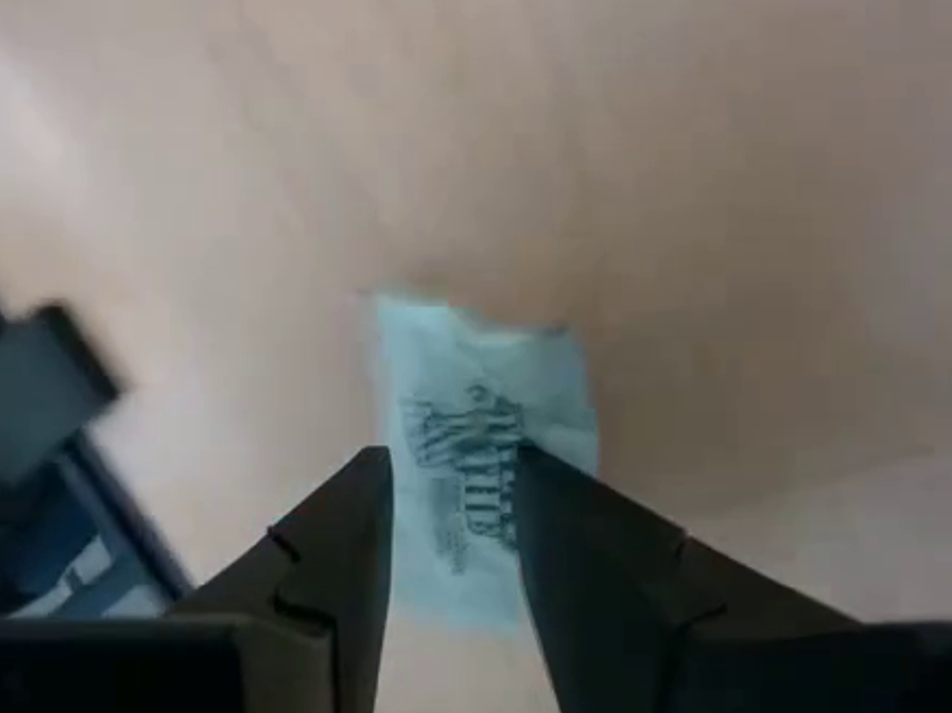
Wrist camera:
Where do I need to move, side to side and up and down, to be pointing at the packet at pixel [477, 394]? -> The move is 0.4 cm to the right and 1.2 cm up.
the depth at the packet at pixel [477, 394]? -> Depth: 10.8 cm.
